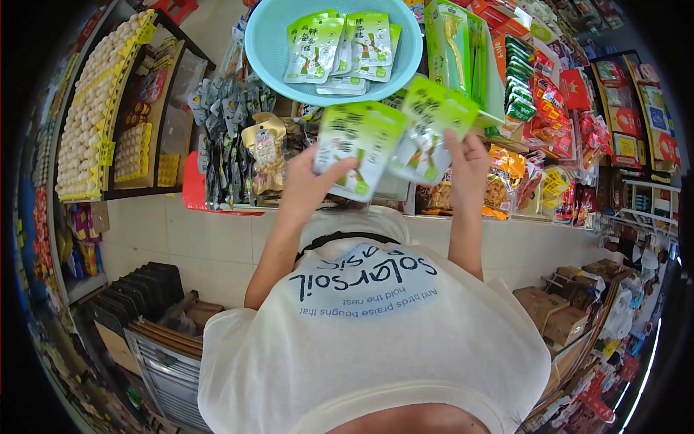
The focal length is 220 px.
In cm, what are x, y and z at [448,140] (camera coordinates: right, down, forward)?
(13.2, -12.2, 28.4)

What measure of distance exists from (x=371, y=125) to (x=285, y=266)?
0.783 feet

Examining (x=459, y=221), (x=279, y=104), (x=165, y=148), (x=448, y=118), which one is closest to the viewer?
(x=448, y=118)

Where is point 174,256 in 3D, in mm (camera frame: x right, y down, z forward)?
(-1489, 247, 1372)

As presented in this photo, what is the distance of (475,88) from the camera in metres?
0.351

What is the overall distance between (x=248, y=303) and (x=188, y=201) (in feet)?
2.846

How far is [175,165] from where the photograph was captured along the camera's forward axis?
110.5 cm

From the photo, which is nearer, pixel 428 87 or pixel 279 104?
pixel 428 87

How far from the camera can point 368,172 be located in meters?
0.315

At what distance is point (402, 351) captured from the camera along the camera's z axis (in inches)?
6.57

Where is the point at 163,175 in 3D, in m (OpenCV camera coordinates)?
(-1.346, -0.357, 1.102)

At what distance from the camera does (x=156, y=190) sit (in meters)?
0.885

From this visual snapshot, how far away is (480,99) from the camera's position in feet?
1.219

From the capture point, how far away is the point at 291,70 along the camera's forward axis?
0.352m

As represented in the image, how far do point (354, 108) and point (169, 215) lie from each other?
1850 millimetres

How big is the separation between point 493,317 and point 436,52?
1.501ft

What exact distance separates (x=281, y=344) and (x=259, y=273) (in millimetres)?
177

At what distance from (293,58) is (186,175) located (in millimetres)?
903

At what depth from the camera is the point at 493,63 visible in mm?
315

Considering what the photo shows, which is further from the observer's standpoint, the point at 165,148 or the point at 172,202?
the point at 172,202

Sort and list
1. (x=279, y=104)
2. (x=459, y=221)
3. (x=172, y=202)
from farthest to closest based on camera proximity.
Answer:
(x=172, y=202)
(x=279, y=104)
(x=459, y=221)

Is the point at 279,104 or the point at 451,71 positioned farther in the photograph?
the point at 279,104

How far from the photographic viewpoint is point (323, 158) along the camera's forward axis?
29.9cm
